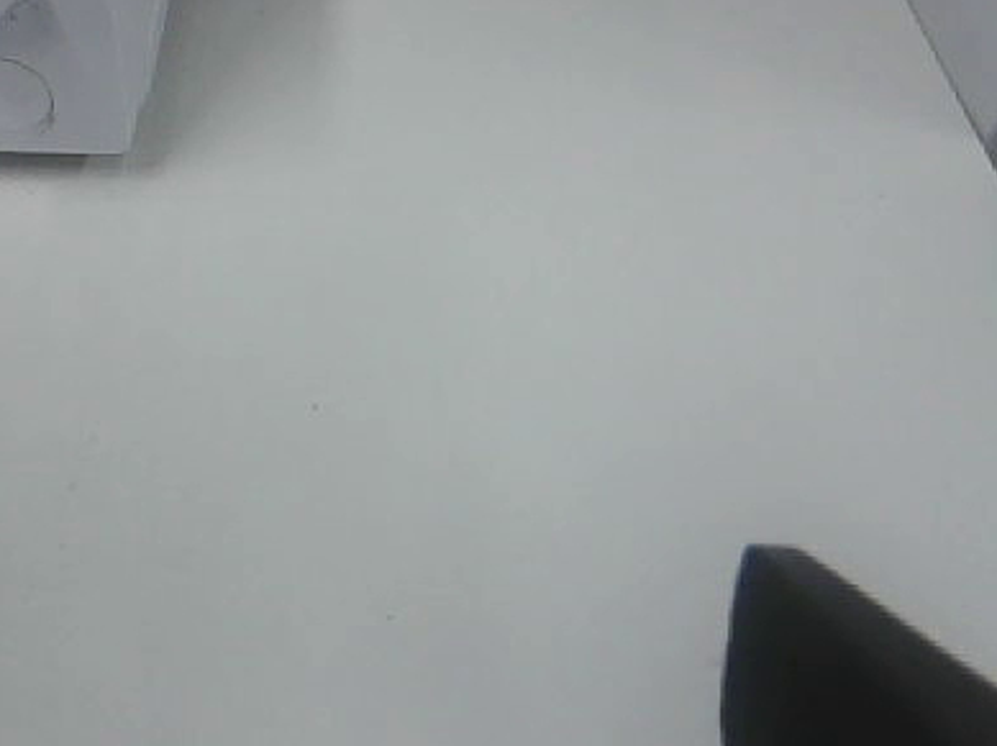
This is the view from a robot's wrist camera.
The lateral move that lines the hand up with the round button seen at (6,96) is 124 mm left.
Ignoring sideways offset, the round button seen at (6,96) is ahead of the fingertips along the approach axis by 396 mm.
